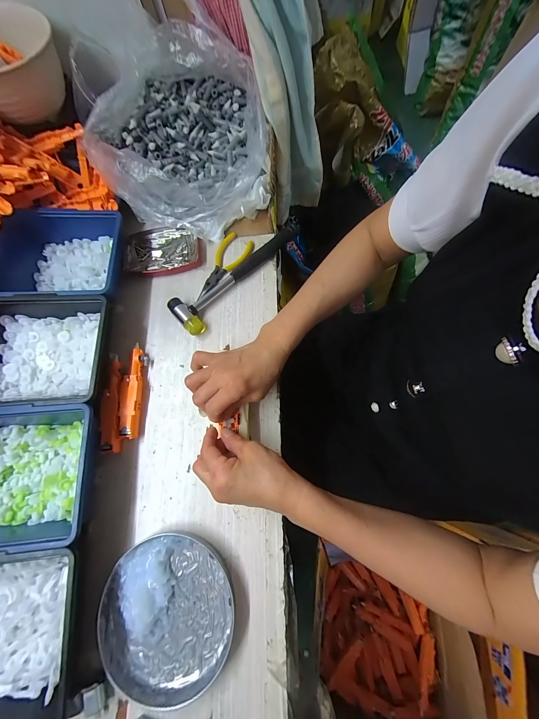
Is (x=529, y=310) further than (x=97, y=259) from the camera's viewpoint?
No

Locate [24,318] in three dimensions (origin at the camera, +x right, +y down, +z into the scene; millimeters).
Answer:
(-340, -57, 365)

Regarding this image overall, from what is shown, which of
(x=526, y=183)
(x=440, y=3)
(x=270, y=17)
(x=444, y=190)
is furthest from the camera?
(x=440, y=3)

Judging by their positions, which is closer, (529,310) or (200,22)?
(529,310)

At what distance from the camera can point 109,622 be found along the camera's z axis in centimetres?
28.8

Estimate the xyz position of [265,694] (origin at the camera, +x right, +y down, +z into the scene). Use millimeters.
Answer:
(-4, 335, 264)

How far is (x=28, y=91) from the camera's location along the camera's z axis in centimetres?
36.5

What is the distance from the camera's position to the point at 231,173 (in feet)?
1.34

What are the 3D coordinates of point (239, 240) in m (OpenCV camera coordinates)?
(-0.049, -0.194, 0.432)

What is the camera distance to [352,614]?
1.914 ft

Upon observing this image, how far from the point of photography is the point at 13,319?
0.36m

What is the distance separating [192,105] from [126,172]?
176 mm

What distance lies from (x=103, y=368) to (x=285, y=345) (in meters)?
0.26

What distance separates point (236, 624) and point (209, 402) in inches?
9.35

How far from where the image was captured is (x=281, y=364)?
0.30m

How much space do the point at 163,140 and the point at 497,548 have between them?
69.0cm

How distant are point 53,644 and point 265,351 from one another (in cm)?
36.4

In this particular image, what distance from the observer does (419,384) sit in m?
0.25

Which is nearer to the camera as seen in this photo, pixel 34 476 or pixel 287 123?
pixel 34 476

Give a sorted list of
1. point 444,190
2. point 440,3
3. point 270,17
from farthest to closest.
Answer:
point 440,3 > point 270,17 > point 444,190

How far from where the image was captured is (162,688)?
27.0 cm

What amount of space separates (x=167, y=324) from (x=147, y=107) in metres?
0.36

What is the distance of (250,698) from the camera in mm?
265
